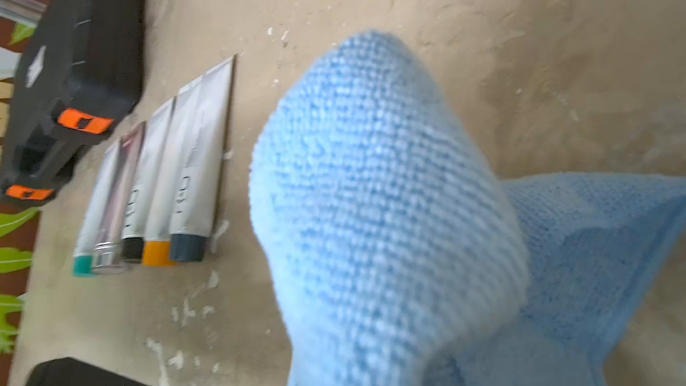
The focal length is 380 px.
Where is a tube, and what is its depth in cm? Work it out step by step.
Position in the image: (141, 196)
Edge pixels: (128, 262), (159, 107)
Size in pixels = sqrt((159 - 128)^2 + (262 - 107)^2) = 158 px
True size: about 15.9 cm
Distance from the camera = focal length * true size / size in pixels = 380 * 15.9 / 158 = 38.2 cm
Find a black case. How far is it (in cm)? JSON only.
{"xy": [77, 91], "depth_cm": 43.1}
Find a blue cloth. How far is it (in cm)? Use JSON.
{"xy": [387, 219], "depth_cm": 5.8}
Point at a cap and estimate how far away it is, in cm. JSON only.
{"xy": [185, 245], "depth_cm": 30.1}
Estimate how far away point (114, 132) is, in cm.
52.3
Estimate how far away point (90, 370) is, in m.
0.164
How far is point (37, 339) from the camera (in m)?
0.563
